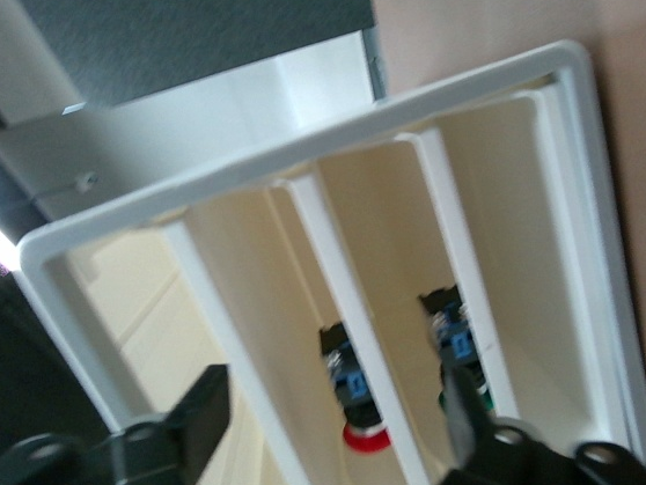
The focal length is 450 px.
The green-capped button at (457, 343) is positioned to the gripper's right.
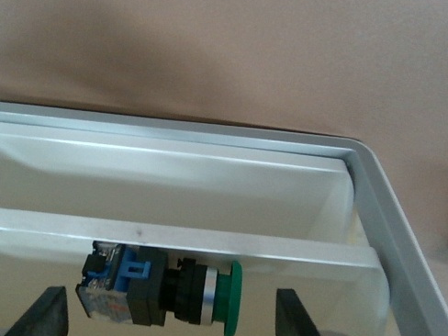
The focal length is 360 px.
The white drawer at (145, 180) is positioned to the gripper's left.
